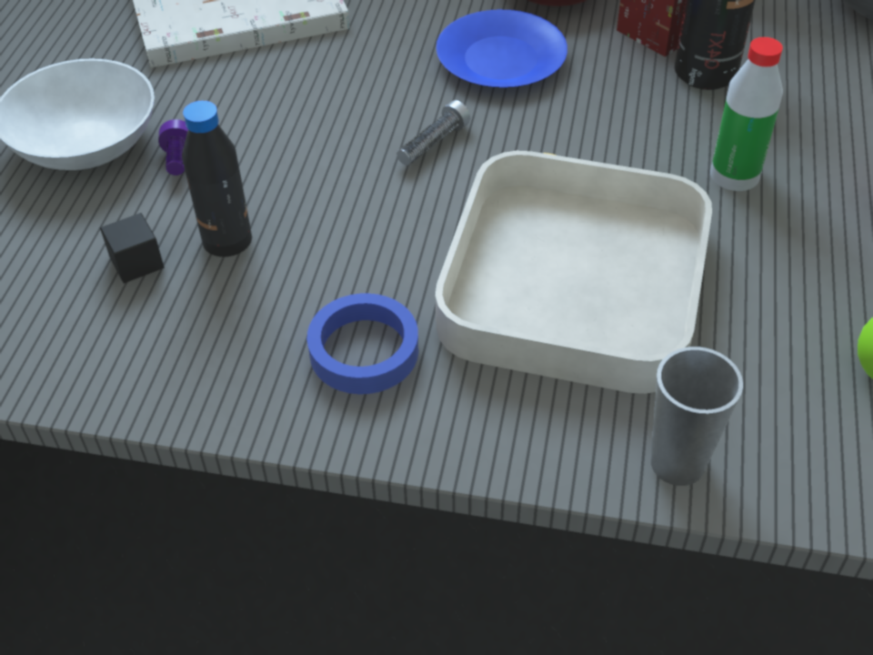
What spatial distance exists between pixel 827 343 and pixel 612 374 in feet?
0.70

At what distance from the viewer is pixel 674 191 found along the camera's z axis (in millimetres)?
1130

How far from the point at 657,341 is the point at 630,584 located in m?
0.85

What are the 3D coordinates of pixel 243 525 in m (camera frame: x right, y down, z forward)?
(-0.321, 0.328, 1.866)

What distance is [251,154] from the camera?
4.010 feet

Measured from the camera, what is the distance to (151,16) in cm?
135.4

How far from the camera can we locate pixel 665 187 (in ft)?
3.71

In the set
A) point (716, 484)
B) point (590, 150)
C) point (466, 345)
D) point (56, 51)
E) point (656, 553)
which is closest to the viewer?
point (716, 484)

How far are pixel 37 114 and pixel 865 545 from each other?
95.0cm

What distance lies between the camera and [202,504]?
189.4cm

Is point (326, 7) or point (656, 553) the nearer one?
point (326, 7)

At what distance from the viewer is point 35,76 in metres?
1.24

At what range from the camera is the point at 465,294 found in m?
1.08

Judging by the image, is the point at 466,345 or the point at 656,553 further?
the point at 656,553

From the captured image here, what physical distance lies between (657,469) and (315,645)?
0.95 metres

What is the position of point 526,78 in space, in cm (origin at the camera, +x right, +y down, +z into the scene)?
(10.3, -28.4, 128.4)

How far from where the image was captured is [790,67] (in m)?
1.31

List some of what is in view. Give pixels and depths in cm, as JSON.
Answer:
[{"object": "bottle", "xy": [748, 118], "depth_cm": 110.4}, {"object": "cup", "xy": [686, 427], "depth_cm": 86.4}]
